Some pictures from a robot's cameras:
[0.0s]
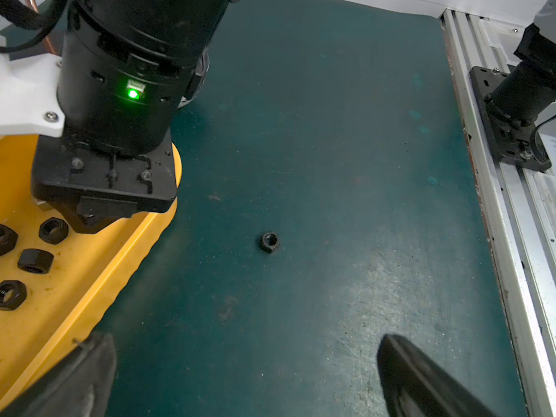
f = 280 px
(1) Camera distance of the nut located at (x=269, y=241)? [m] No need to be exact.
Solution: approximately 0.29 meters
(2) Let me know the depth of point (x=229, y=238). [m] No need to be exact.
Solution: approximately 0.28 meters
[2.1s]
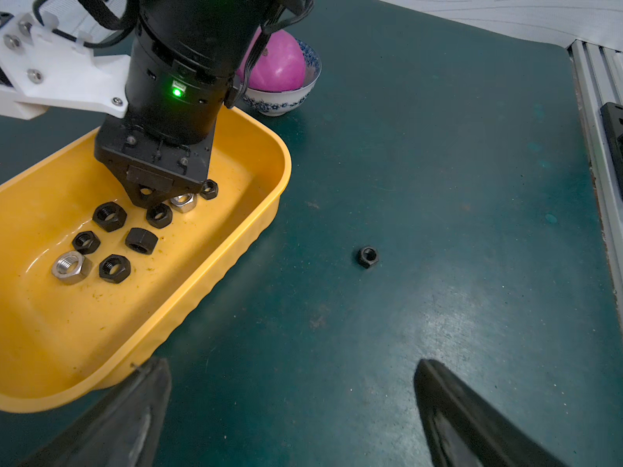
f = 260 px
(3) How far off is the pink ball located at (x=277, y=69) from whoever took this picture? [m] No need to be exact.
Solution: approximately 0.27 meters
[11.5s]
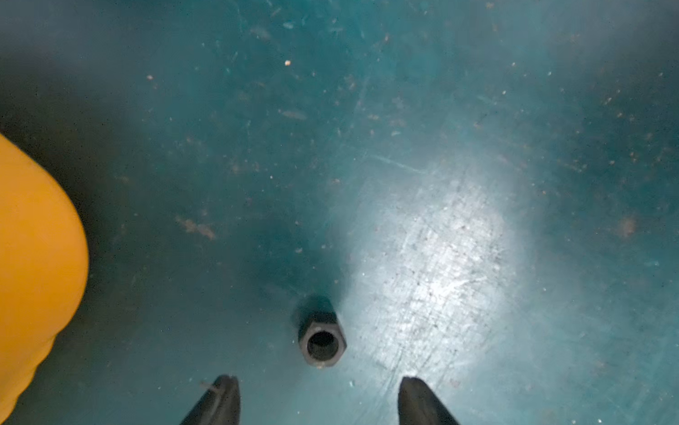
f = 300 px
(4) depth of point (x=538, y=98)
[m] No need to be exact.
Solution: approximately 0.12 meters
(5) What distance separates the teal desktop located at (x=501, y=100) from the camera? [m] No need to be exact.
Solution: approximately 0.12 meters
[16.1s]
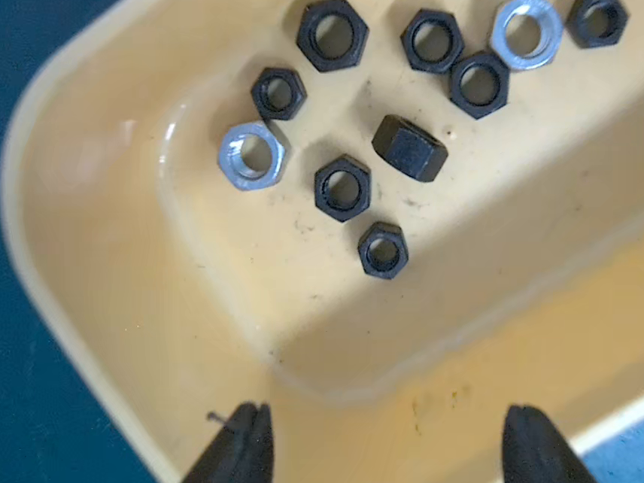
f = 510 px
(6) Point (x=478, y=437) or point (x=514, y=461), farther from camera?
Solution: point (x=478, y=437)
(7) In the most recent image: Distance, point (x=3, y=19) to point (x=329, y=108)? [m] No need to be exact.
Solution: approximately 0.13 meters
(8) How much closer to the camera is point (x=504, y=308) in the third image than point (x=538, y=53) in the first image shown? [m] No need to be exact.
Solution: 0.25 meters
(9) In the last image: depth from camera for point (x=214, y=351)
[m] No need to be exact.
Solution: approximately 0.20 meters
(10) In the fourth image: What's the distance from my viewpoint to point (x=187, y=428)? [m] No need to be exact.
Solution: approximately 0.18 meters
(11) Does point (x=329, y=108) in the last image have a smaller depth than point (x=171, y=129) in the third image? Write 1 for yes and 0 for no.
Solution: 0
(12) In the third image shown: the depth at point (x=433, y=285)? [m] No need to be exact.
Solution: approximately 0.13 meters
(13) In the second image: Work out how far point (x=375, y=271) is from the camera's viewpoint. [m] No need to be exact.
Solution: approximately 0.26 meters
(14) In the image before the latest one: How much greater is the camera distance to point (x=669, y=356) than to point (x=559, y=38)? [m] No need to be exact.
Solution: approximately 0.03 meters
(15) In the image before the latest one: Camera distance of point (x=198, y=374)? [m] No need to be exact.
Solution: approximately 0.12 meters
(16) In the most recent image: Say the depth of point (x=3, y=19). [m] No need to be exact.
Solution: approximately 0.20 meters
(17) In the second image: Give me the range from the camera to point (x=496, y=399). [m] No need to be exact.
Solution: approximately 0.22 meters
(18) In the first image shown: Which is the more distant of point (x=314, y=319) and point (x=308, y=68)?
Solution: point (x=308, y=68)
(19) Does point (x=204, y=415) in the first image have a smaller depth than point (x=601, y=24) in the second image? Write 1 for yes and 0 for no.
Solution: 1
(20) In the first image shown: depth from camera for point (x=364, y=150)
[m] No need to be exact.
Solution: approximately 0.38 meters
